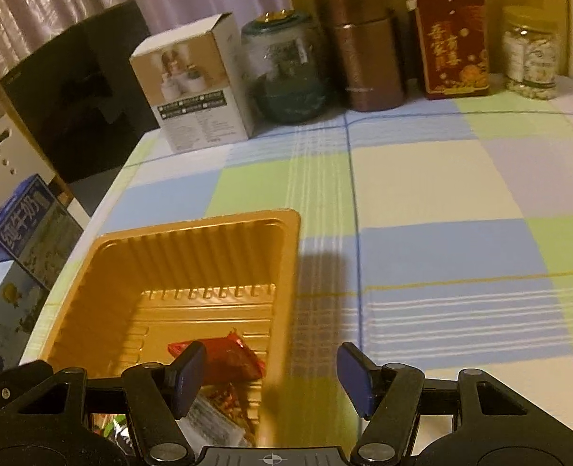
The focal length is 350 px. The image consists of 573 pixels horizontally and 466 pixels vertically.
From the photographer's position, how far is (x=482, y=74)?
1.442ft

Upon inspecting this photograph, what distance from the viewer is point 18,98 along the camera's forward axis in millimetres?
659

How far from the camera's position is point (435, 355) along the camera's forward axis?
23.3 centimetres

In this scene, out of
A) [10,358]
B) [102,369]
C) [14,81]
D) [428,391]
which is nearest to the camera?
[428,391]

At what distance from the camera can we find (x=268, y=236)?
11.55 inches

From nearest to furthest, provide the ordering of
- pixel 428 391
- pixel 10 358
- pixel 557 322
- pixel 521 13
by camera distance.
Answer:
pixel 428 391 → pixel 557 322 → pixel 521 13 → pixel 10 358

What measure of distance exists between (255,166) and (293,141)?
0.07 m

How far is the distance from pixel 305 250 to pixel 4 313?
69.8 centimetres

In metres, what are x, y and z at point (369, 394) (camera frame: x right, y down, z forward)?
(0.024, 0.044, 0.089)

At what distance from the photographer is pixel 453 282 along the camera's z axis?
272 mm

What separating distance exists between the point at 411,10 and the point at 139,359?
54.8 centimetres

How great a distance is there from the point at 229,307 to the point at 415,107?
1.285 ft

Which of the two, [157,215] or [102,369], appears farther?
[157,215]

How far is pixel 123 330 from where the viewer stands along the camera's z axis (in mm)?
314

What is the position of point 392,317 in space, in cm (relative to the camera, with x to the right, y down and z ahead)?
(8.4, 6.6, 26.6)

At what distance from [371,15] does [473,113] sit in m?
0.20

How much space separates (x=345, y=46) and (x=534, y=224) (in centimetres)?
33.6

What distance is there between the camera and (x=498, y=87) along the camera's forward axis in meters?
0.48

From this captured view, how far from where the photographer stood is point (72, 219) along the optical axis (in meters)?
0.85

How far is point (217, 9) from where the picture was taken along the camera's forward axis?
3.987ft

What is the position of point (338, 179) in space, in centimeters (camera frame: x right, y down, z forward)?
(6.0, -6.2, 40.8)

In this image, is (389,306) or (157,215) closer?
(389,306)
